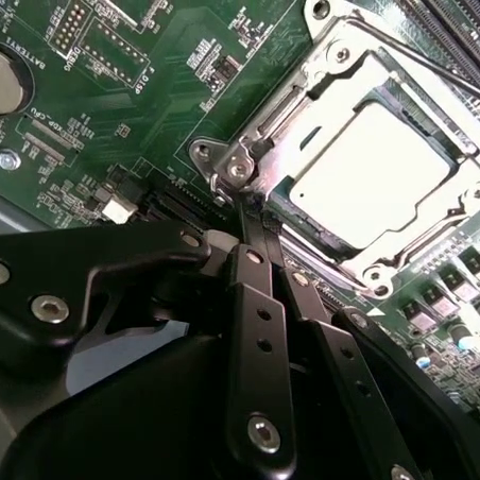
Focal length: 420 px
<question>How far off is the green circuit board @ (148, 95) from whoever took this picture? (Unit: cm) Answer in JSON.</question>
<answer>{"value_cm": 13.6}</answer>
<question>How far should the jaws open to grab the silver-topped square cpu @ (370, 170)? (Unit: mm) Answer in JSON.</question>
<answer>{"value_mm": 42}</answer>
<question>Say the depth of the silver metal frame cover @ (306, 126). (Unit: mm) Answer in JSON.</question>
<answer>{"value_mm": 132}</answer>
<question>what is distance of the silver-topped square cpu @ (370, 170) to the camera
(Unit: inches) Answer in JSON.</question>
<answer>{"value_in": 5.5}</answer>
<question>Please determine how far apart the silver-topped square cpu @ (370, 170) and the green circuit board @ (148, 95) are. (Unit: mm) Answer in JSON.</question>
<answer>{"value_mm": 77}</answer>
